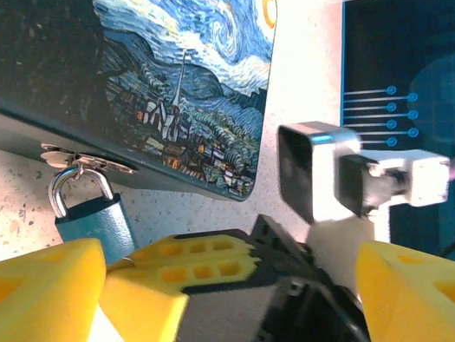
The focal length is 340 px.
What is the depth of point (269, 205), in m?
0.38
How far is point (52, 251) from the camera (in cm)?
8.1
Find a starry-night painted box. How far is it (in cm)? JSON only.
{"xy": [115, 42], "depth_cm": 10.1}
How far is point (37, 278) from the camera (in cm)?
6.8
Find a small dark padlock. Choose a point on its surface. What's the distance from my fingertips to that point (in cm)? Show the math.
Where the fingertips would meet: at (228, 257), depth ≈ 9.3 cm
Small dark padlock: at (100, 218), depth ≈ 13.2 cm
Forward = object depth − fingertip depth = 13.2 − 9.3 = 3.9 cm
Right of the fingertips ≈ -5.0 cm
Down from the fingertips ≈ -0.1 cm
Straight-line distance = √(forward² + right² + down²) = √(3.9² + (-5.0)² + (-0.1)²) = 6.3 cm
